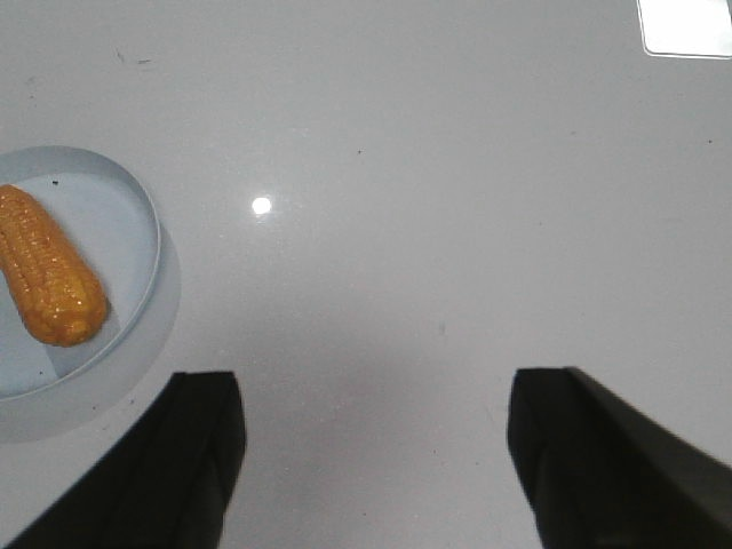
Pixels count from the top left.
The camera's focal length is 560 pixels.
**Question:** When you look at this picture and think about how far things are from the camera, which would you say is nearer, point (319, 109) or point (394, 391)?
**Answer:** point (394, 391)

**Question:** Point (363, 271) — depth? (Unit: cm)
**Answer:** 38.5 cm

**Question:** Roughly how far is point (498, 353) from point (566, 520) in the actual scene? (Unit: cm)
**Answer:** 28.3 cm

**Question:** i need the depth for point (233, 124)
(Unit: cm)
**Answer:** 43.9 cm

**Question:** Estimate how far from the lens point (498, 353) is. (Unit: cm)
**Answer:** 35.9 cm

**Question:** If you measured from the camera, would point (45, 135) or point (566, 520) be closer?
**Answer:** point (566, 520)

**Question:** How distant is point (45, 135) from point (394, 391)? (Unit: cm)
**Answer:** 33.1 cm

